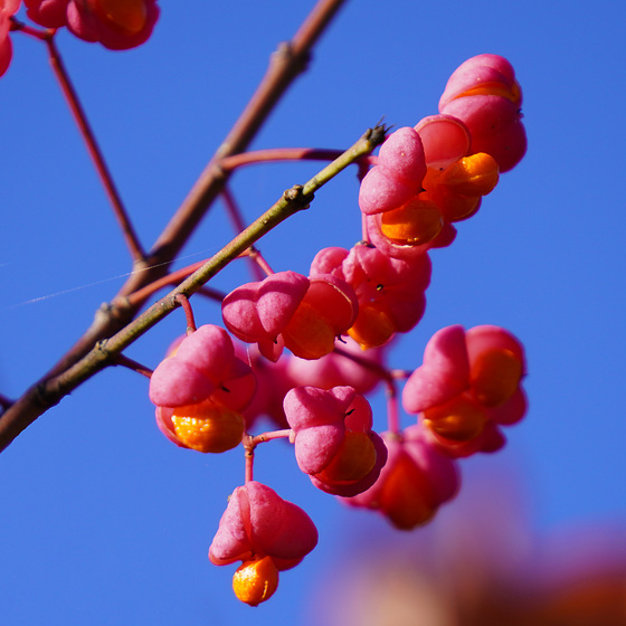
Input: How long is the pink flower-like fruit at column 291, row 313 in actual size?
Output: Roughly 1.4 cm.
Input: Compute the depth of the pink flower-like fruit at column 291, row 313 in camera coordinates.
Output: Roughly 12.8 cm.
